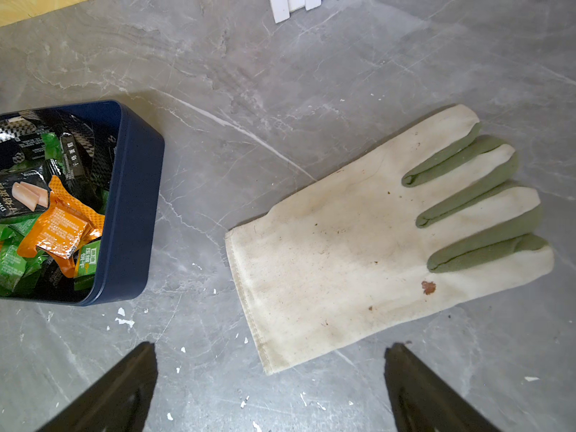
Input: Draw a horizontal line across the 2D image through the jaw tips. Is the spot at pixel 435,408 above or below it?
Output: Below.
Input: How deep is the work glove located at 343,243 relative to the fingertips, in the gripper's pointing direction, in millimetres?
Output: 123 mm.
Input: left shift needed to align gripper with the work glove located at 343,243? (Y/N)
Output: N.
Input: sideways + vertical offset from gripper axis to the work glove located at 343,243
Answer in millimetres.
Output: Right: 68 mm, down: 28 mm.
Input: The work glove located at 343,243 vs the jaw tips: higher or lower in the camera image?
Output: Higher.
